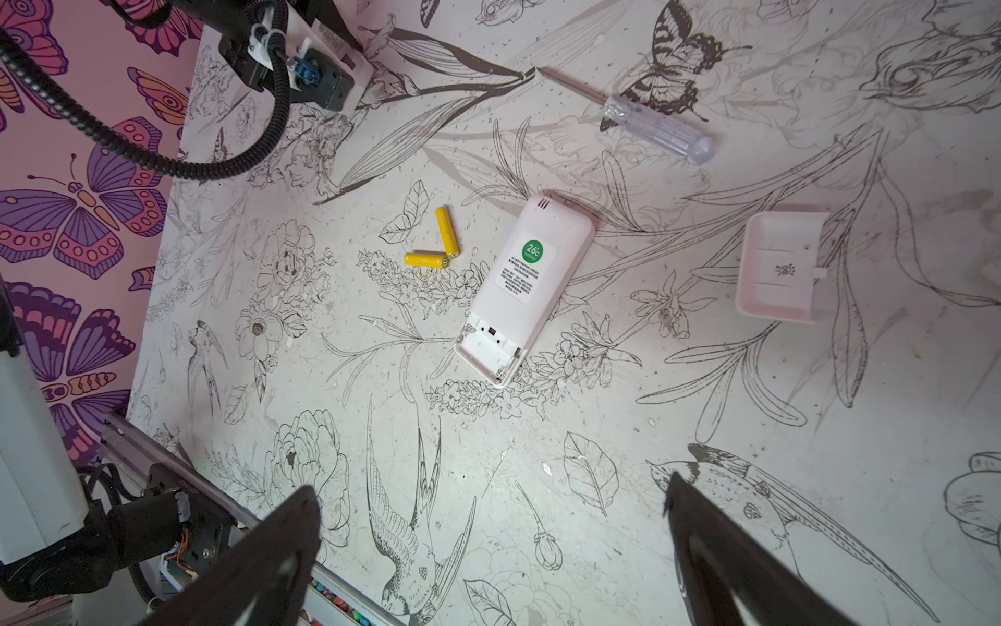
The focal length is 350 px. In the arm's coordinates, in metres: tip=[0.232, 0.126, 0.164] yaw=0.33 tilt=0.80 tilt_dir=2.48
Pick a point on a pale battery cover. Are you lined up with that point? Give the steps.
Pale battery cover: at (780, 265)
Spot straight below the gripper: (604, 427)
Error right in the picture ≈ 0.100 m
Error up in the picture ≈ 0.087 m
Picture right, in the arm's axes = (cos(yaw), sin(yaw)) = (cos(0.33), sin(0.33)) = (0.946, 0.324)
Picture up, in the arm's axes = (-sin(yaw), cos(yaw)) = (-0.324, 0.946)
Move = error right × picture right + error up × picture up = 0.100 × (0.946, 0.324) + 0.087 × (-0.324, 0.946) = (0.066, 0.115) m
Target = tip + move = (0.232, 0.126) + (0.066, 0.115) = (0.298, 0.241) m
Length of the move = √(0.066² + 0.115²) = 0.133 m
Lined up (within 0.02 m)? 0.133 ≥ 0.02, so no
